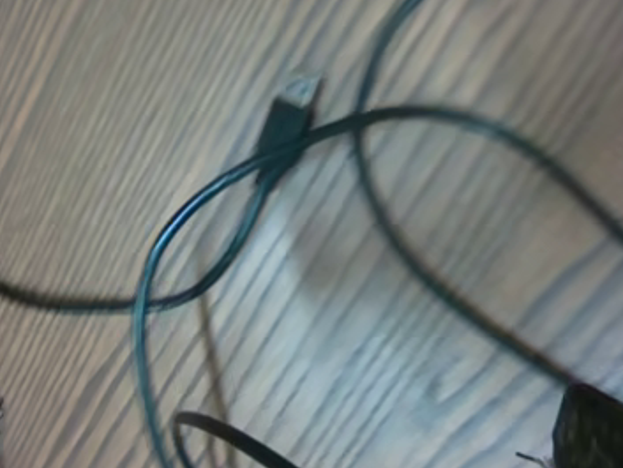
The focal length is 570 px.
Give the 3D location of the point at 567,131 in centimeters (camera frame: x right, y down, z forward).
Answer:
(8.8, -3.6, 20.0)

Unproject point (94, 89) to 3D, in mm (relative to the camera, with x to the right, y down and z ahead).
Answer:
(-92, -61, 234)

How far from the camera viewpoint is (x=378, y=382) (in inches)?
8.91

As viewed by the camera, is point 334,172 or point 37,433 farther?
point 37,433

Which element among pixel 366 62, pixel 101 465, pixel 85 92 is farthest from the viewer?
pixel 101 465

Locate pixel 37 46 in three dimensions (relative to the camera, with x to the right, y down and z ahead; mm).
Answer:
(-118, -81, 237)

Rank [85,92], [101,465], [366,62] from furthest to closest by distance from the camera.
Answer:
[101,465] > [85,92] > [366,62]

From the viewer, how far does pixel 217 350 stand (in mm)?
238

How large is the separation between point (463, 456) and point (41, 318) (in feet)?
0.613

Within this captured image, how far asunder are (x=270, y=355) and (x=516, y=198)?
11.2 centimetres

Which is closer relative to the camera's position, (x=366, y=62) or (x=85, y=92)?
(x=366, y=62)

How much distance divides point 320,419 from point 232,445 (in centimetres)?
4.1

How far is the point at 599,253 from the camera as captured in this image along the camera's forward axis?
0.668 feet

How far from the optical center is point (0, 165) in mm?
248

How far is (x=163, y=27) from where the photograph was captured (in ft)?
0.734

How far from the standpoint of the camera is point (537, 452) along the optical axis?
21.8cm

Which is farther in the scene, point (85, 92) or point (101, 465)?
point (101, 465)

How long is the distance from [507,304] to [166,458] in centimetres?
15.6

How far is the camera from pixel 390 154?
0.699ft

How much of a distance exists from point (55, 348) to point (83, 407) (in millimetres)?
29

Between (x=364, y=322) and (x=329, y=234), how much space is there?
3.6 cm

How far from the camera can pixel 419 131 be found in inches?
8.26

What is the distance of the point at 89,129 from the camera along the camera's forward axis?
0.237 metres
